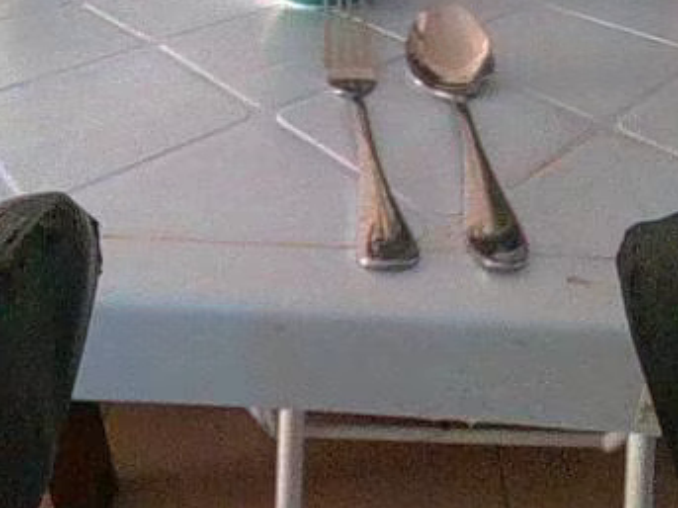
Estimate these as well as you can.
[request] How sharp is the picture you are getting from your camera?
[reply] Soft and grainy
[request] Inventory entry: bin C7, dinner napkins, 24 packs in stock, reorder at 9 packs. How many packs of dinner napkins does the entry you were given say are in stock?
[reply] 24 packs
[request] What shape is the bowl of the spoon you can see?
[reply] It is a rounded oval.
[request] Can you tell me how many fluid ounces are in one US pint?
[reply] 16 fluid ounces
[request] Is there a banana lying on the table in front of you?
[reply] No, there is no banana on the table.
[request] The spot at pixel (299, 0) is how far from the fork at (360, 139) (cm)?
[reply] 16.9
